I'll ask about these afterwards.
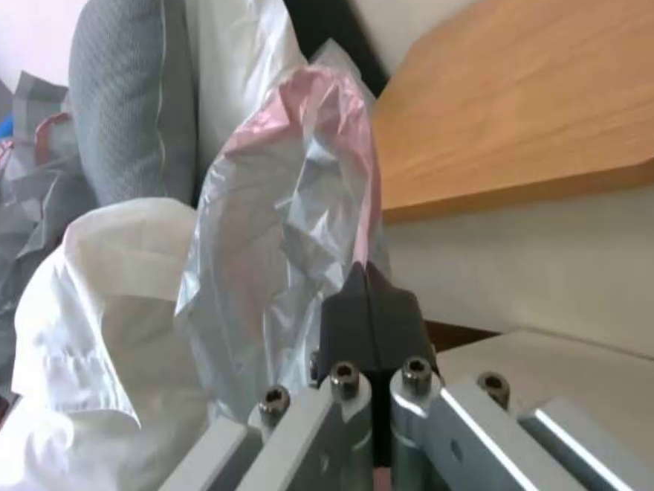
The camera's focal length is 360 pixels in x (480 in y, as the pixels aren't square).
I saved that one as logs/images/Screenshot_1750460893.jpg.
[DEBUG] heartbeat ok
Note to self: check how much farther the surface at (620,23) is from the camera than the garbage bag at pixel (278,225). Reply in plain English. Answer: The offset in depth of the surface at (620,23) relative to the garbage bag at pixel (278,225) is 91 mm.
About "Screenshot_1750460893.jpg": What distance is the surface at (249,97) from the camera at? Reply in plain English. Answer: Relative to the camera, the surface at (249,97) sits at a depth of 607 mm.
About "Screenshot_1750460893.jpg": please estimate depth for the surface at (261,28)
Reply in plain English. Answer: The scene depth at the surface at (261,28) is 601 mm.
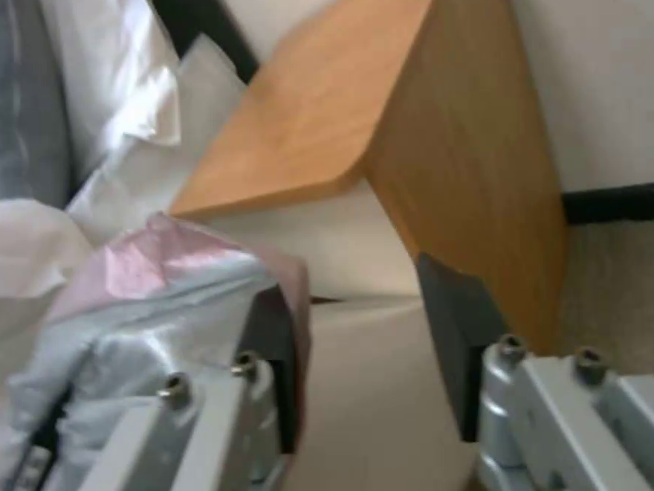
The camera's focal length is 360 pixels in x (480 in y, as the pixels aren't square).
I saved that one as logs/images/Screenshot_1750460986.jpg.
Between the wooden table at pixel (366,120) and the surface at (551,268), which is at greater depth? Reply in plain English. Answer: As for the wooden table at pixel (366,120) and the surface at (551,268), the farther away is the surface at (551,268).
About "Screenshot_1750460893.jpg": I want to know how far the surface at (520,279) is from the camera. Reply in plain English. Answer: Measured from the camera, the surface at (520,279) is 316 mm away.
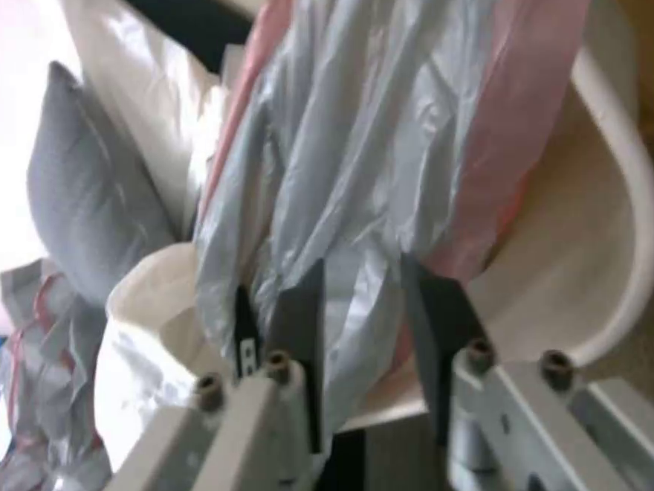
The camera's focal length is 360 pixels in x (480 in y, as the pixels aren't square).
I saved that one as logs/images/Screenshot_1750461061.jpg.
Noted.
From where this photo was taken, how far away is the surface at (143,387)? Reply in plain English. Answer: Along the camera's viewing axis, the surface at (143,387) is 431 mm out.
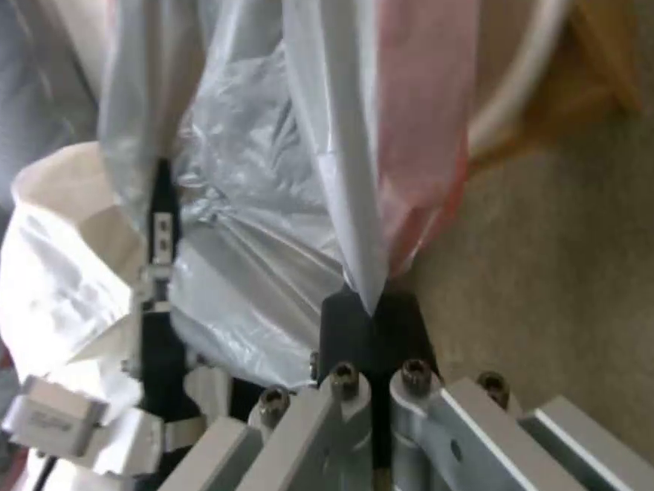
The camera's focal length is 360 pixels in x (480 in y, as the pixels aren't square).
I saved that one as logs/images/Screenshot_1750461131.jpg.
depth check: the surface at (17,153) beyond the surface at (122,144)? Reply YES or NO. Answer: YES
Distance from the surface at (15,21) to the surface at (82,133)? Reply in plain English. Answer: The surface at (15,21) lies at a distance from the surface at (82,133) of about 137 mm.
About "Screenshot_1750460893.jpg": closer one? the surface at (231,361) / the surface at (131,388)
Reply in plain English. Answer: Of the surface at (131,388) and the surface at (231,361), the one nearer the lens is the surface at (231,361).
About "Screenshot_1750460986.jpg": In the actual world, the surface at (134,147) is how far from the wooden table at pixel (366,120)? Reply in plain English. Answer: A string stretched from the surface at (134,147) to the wooden table at pixel (366,120) would measure 468 mm.
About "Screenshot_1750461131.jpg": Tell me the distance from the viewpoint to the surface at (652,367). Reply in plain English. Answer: The surface at (652,367) appears at a camera distance of 418 mm.
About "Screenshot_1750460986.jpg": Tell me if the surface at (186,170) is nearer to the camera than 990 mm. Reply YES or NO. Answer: YES
